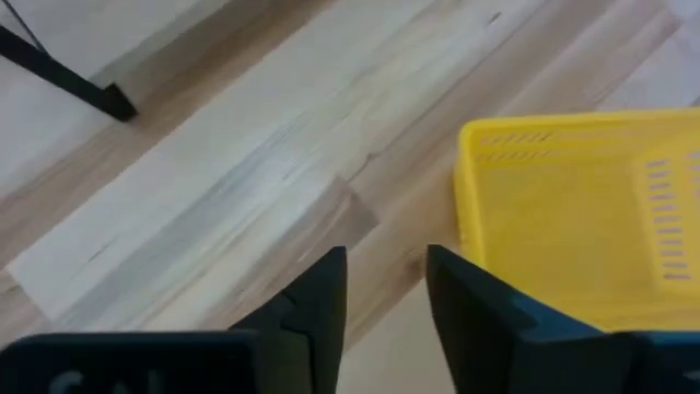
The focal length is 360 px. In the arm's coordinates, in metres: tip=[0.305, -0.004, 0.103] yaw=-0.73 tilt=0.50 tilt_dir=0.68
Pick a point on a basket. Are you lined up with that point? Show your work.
Basket: at (580, 208)
Spot straight below the gripper: (354, 257)
Error right in the image ≈ 0.150 m
Error up in the image ≈ 0.031 m
Image right, in the arm's axes = (cos(yaw), sin(yaw)) = (cos(-0.73), sin(-0.73)) = (0.745, -0.667)
Image up, in the arm's axes = (-sin(yaw), cos(yaw)) = (0.667, 0.745)
Move = error right × image right + error up × image up = 0.150 × (0.745, -0.667) + 0.031 × (0.667, 0.745) = (0.132, -0.077) m
Goal = tip + move = (0.305, -0.004) + (0.132, -0.077) = (0.437, -0.081) m
Distance to move = √(0.132² + (-0.077)²) = 0.153 m
Lined up (within 0.02 m)? 0.153 ≥ 0.02, so no
